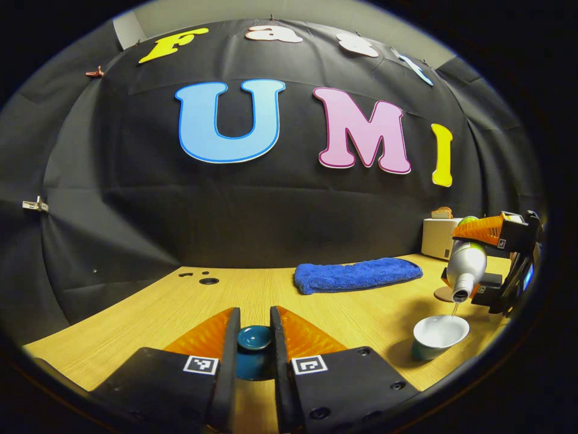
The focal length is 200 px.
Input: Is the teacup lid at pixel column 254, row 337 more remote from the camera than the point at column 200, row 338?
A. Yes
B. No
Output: A
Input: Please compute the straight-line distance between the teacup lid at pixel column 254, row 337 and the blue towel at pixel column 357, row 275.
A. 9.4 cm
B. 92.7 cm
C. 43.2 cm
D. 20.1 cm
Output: C
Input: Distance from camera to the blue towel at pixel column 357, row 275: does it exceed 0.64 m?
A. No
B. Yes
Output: A
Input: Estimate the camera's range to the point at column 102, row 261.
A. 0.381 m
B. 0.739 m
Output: A
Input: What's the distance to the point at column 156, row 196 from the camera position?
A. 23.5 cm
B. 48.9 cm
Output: B
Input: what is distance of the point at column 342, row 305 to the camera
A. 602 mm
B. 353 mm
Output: B
